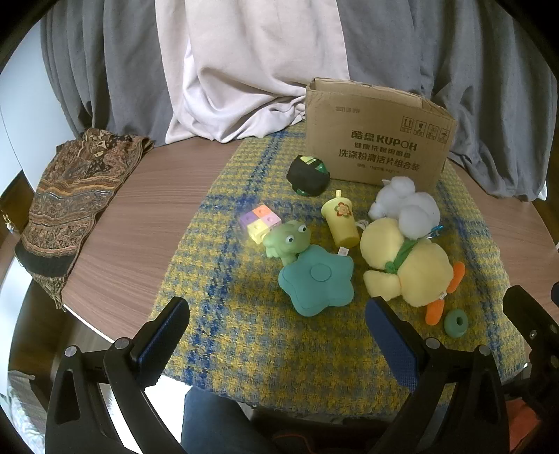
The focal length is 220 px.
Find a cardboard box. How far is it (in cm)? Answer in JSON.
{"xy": [369, 134], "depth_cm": 26.7}
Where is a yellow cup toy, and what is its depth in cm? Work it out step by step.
Location: (336, 210)
Edge pixels: (332, 198), (353, 246)
Size in pixels = √((353 - 332)² + (246 - 198)²) = 52 px
Physical size ≈ 6.5 cm
Depth = focal length · physical size / size in pixels = 220 · 6.5 / 52 = 27.5 cm
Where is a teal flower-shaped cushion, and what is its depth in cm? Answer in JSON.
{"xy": [317, 281], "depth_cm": 20.9}
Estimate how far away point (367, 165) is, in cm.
30.8
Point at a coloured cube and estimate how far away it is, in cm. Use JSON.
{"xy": [257, 231], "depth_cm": 26.6}
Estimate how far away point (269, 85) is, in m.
0.432
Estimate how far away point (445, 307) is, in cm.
18.9
